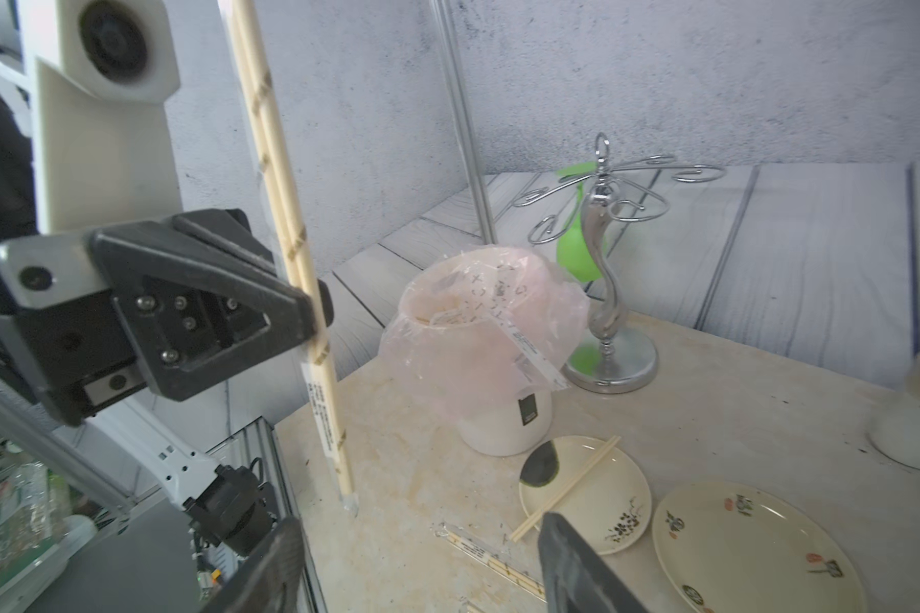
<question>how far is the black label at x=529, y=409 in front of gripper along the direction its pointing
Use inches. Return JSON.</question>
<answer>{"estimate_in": 12.2}</answer>
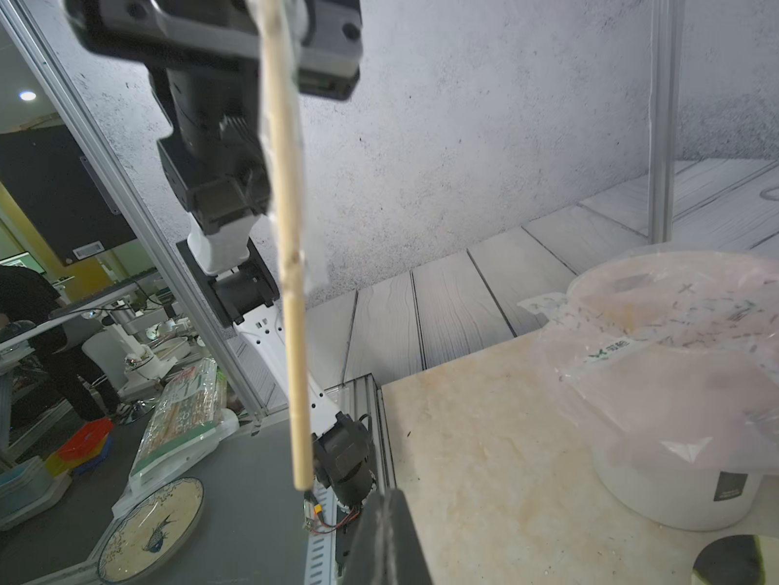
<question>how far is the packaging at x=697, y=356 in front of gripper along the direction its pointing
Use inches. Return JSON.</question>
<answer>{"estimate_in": 6.1}</answer>
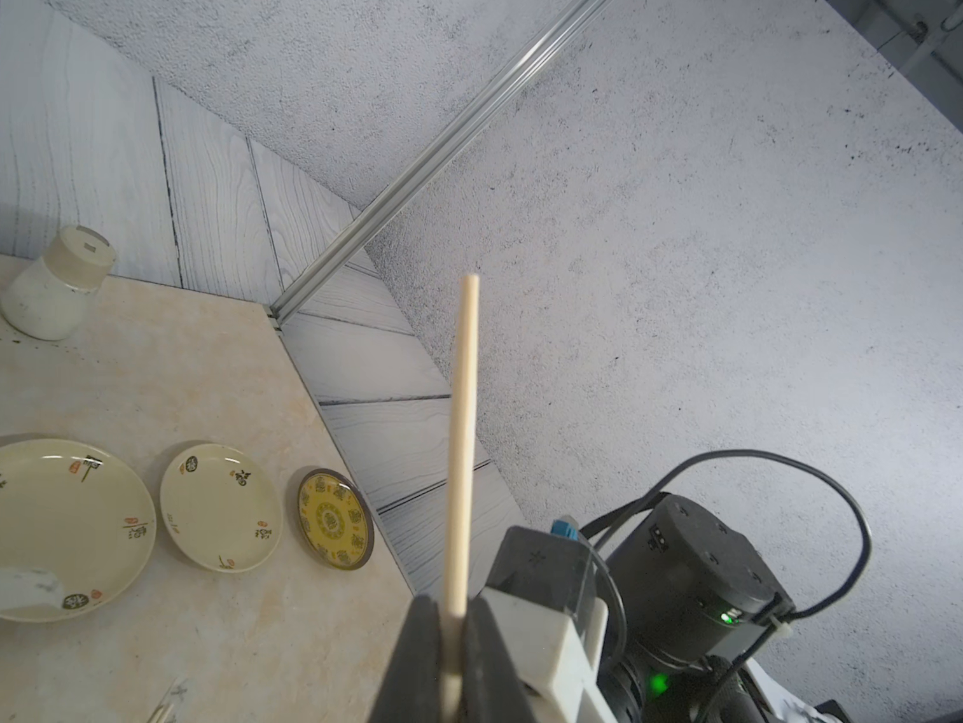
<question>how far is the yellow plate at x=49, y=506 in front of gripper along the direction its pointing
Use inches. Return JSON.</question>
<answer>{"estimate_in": 8.4}</answer>
